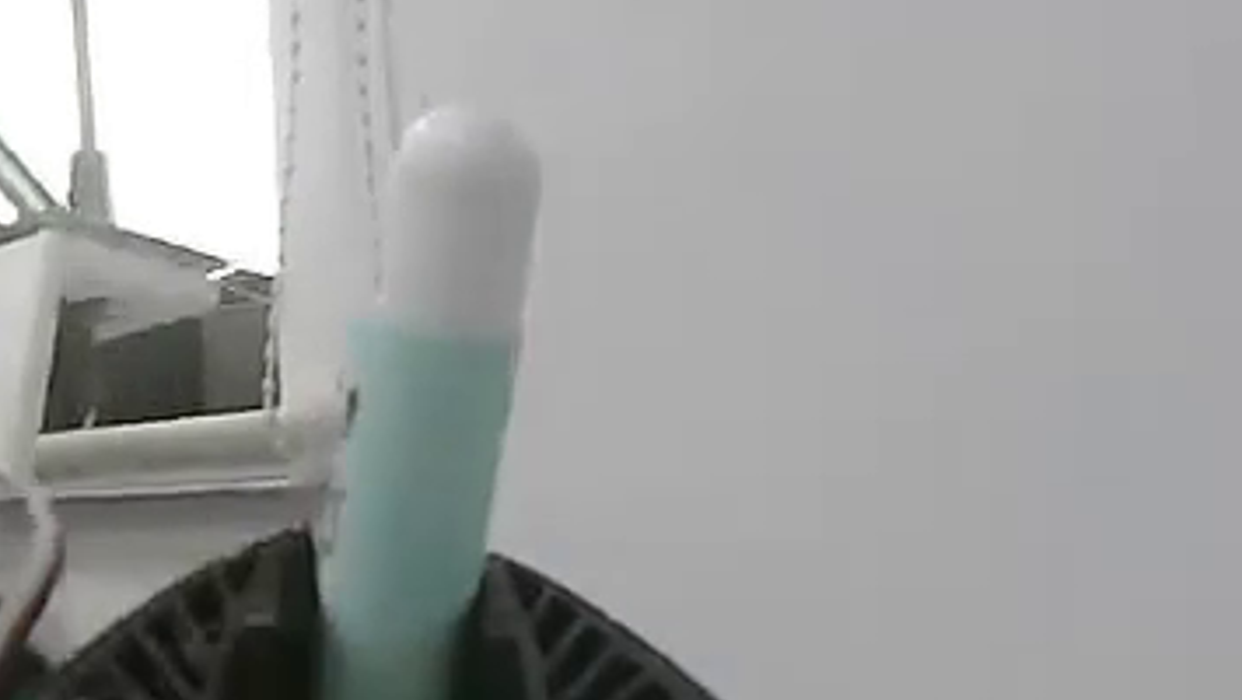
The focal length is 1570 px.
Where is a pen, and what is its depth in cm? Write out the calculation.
Pixel: (397, 474)
Endpoints: (318, 598), (463, 621)
Size in pixels = sqrt((463 - 318)^2 + (621 - 598)^2) = 147 px
True size ≈ 1.1 cm
Depth = focal length * true size / size in pixels = 1570 * 1.1 / 147 = 11.7 cm
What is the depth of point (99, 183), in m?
1.23
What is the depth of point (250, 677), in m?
0.11
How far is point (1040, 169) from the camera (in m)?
0.45
